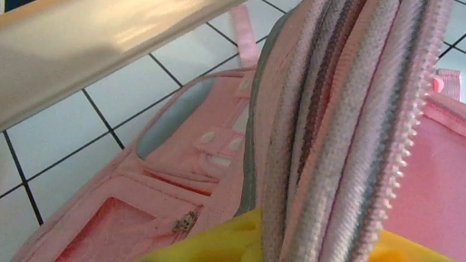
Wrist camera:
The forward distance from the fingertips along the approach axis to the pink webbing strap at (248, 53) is 40.5 cm.
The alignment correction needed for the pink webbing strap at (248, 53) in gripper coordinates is 5.4 cm to the left and 9.3 cm down.
